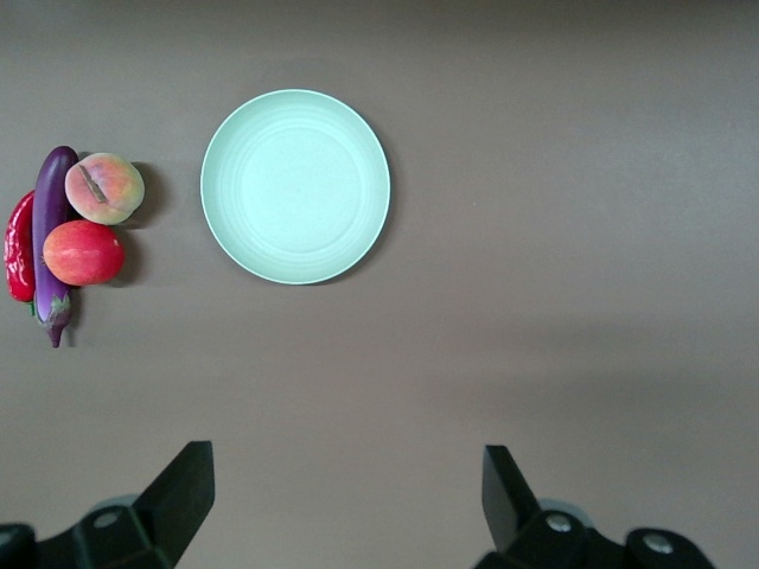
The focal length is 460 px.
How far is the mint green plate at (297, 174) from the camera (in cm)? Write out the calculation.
True size: about 22.7 cm
Opposite edges: (295, 90), (295, 283)
Apparent size = 283 - 90 = 193 px
Distance from the camera = focal length * true size / apparent size = 460 * 22.7 / 193 = 54.1 cm
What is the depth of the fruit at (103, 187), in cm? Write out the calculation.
True size: about 8.0 cm
Opposite edges: (79, 213), (129, 162)
Apparent size = sqrt((129 - 79)^2 + (213 - 162)^2) = 71 px
Distance from the camera = focal length * true size / apparent size = 460 * 8.0 / 71 = 51.8 cm
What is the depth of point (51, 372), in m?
0.610
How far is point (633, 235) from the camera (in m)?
0.545
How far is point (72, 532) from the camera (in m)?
0.102
